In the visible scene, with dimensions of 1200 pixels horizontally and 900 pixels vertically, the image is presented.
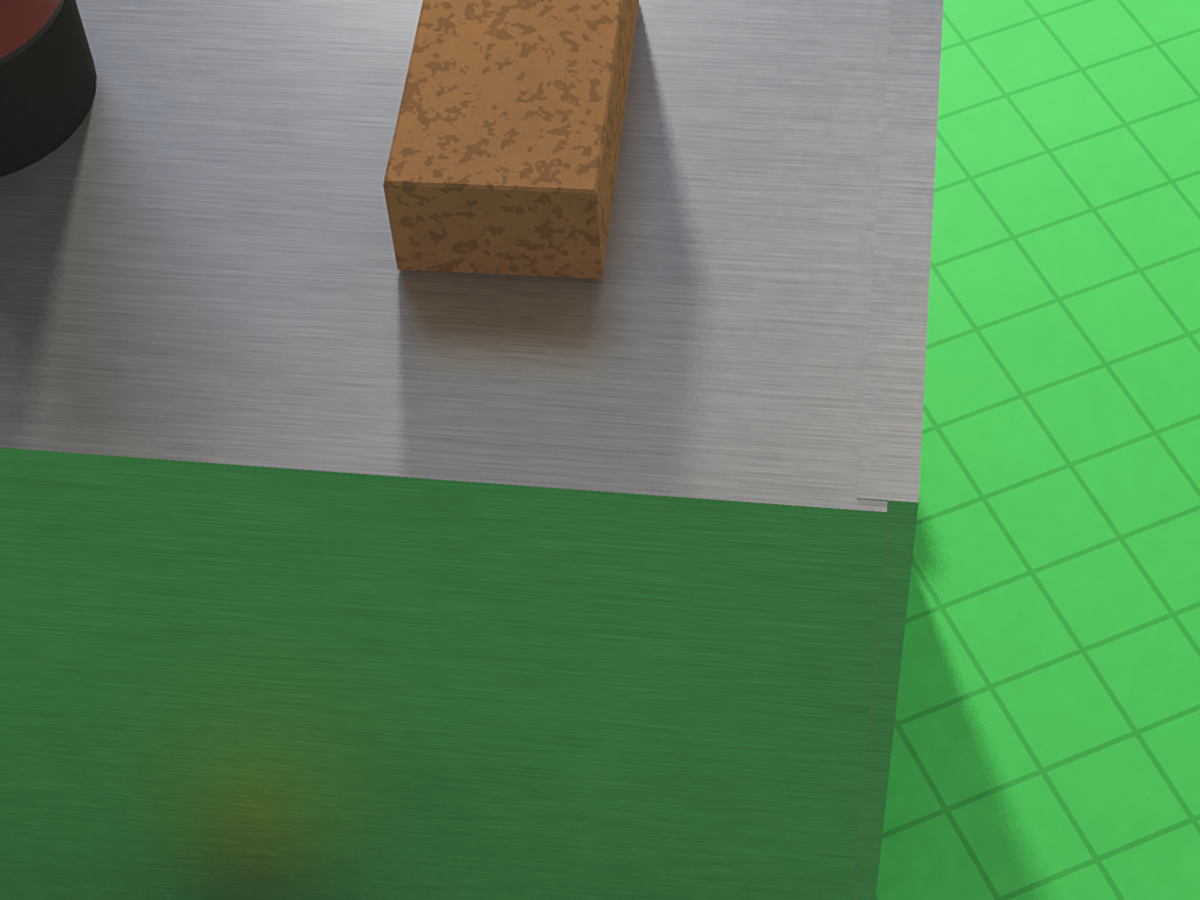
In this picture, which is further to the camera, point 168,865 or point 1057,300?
point 1057,300

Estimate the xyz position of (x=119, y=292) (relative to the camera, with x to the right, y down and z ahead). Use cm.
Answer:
(-13.7, -4.5, 66.3)

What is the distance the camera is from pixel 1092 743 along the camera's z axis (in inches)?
37.34

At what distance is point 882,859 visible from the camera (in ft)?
3.022

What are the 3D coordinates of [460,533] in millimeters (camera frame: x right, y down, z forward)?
(-38, 23, 636)

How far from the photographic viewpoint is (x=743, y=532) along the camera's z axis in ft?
2.033

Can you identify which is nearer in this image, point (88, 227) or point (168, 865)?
point (88, 227)

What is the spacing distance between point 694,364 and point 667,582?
6.1 centimetres

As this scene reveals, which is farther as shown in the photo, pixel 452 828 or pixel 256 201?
pixel 452 828

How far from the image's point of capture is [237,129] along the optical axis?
70.1 cm

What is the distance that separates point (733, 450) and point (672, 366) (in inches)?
1.32

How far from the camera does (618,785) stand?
738 millimetres

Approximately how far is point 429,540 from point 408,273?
0.258 ft

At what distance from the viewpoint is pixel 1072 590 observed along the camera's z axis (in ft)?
3.262

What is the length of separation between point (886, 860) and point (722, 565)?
0.326m

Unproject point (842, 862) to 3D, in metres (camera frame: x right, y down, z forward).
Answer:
(0.079, 0.135, 0.761)

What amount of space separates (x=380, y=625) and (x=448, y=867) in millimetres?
151

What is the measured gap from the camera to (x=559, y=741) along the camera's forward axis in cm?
72.0

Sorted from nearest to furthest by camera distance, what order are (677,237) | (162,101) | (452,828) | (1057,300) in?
(677,237) → (162,101) → (452,828) → (1057,300)

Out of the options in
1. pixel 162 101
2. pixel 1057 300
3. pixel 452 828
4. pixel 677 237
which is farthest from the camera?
pixel 1057 300

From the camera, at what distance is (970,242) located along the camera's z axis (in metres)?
1.118

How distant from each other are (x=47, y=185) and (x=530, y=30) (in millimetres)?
152

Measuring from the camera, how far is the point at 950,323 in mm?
1088
